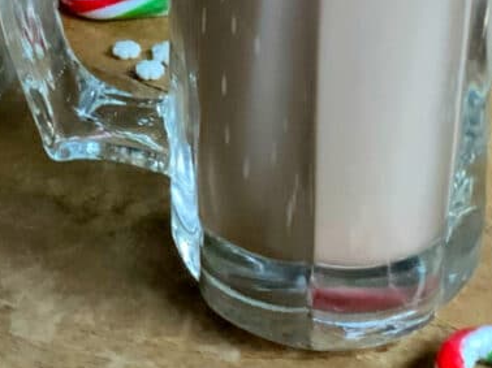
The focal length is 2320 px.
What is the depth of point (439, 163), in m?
0.576
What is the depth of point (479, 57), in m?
0.583
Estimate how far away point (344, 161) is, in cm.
56.4
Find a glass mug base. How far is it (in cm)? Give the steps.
Position in the image: (335, 291)
Endpoints: (205, 299), (471, 276)
Span in pixels = √((471 - 205)² + (299 - 276)²) = 267 px
Physical span ≈ 6.8 cm
Distance = focal length · physical span / span in pixels = 2320 · 6.8 / 267 = 59.1 cm
